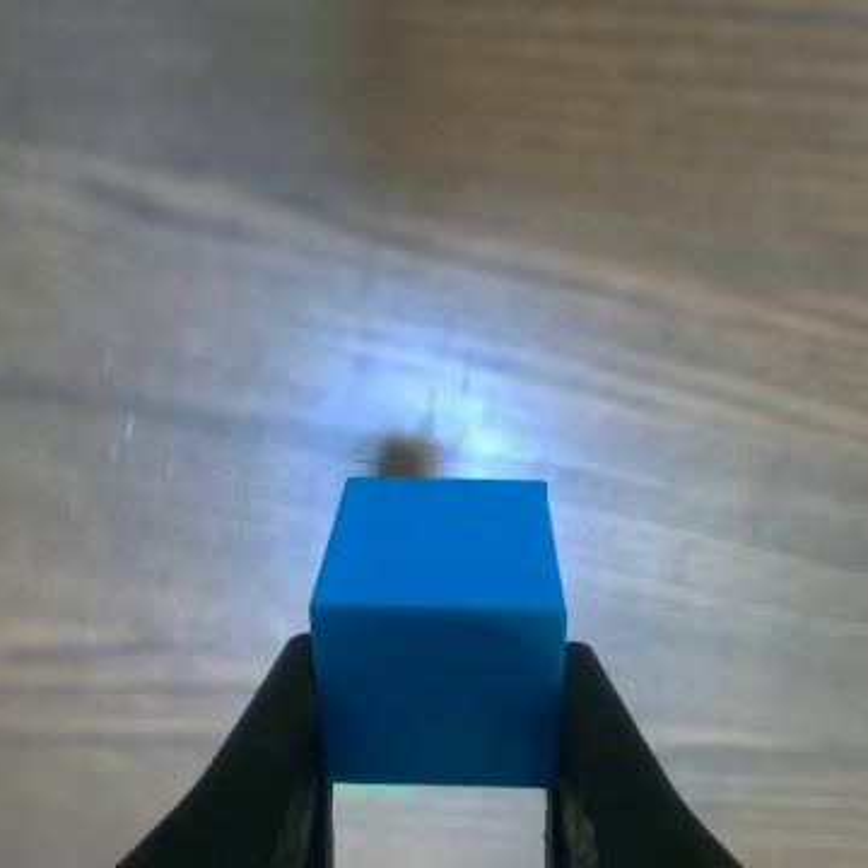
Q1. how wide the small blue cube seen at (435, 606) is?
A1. 2.5cm

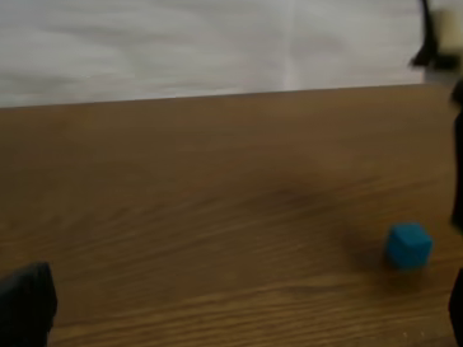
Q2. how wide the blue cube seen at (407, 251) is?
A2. 3.6cm

